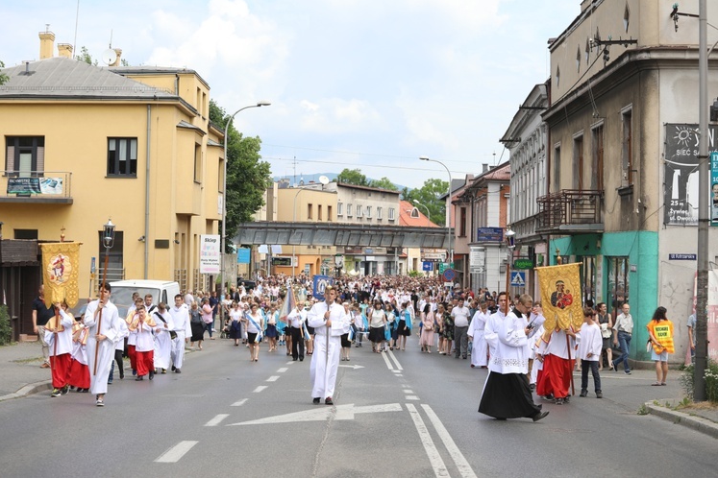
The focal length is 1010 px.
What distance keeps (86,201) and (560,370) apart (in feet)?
94.3

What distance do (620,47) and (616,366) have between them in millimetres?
9180

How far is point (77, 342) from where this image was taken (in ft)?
57.0

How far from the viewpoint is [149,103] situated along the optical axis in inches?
1634

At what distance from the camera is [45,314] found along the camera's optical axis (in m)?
23.5

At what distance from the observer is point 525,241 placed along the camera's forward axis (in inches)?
1767

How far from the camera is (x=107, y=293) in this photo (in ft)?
56.1

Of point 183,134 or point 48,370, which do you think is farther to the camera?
point 183,134

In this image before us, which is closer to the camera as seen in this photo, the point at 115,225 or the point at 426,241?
the point at 115,225

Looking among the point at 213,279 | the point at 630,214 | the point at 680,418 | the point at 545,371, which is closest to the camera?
the point at 680,418

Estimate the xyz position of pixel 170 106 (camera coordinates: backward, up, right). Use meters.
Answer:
(-41.69, 5.48, -7.75)

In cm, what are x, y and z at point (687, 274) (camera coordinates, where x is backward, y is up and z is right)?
(-2571, -89, 834)

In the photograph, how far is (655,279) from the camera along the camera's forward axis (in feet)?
84.1

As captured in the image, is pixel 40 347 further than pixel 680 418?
Yes

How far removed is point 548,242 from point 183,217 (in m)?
16.1

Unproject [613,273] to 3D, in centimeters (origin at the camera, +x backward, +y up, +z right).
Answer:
(-2867, -97, 721)

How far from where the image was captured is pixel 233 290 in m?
48.9

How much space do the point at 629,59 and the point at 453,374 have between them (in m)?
9.32

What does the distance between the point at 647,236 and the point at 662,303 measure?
1740 millimetres

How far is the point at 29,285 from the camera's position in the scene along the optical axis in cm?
3254

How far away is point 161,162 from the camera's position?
41629 millimetres

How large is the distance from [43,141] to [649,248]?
26653 millimetres

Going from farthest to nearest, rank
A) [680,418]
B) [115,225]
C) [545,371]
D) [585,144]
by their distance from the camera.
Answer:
[115,225]
[585,144]
[545,371]
[680,418]
